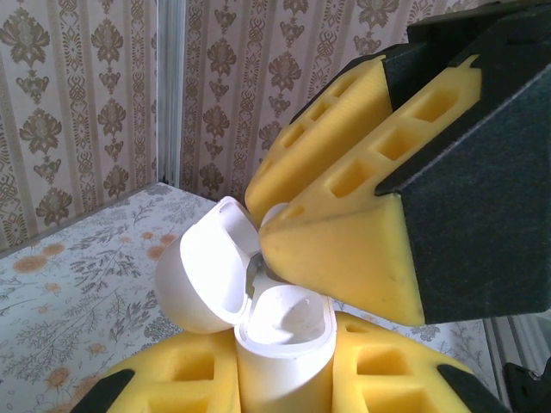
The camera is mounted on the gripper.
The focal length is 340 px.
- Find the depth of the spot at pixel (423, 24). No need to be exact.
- Maybe 11 cm.
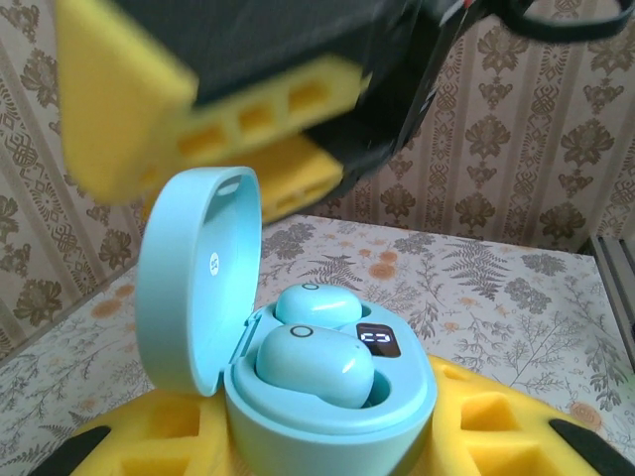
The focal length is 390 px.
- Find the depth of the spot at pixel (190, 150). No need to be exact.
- Maybe 8 cm.
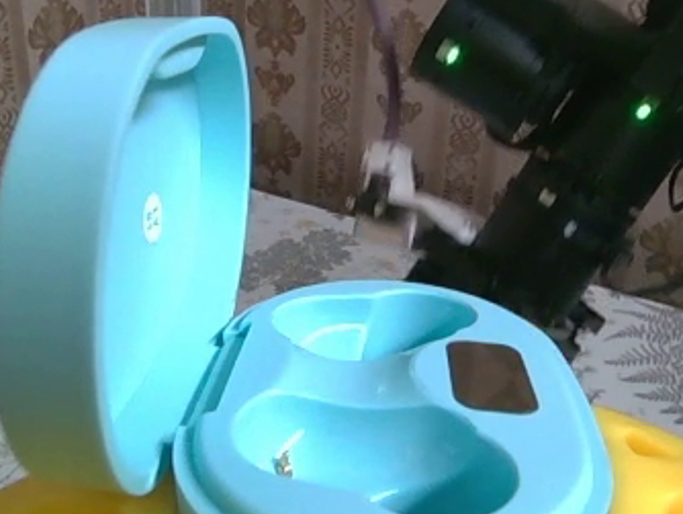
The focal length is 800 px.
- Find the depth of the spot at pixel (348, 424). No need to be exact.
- Maybe 8 cm.
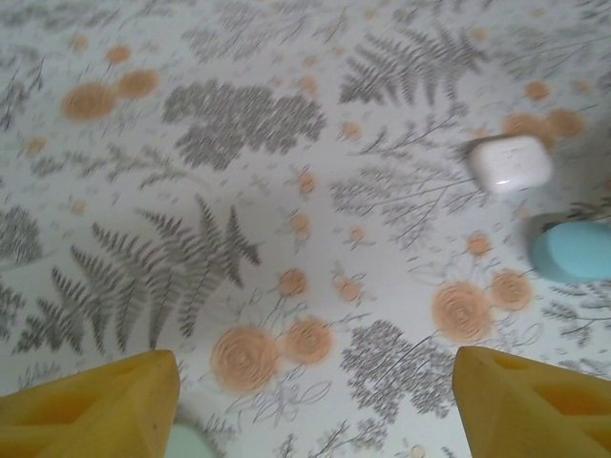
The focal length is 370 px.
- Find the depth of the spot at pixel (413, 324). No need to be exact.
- Maybe 25 cm.
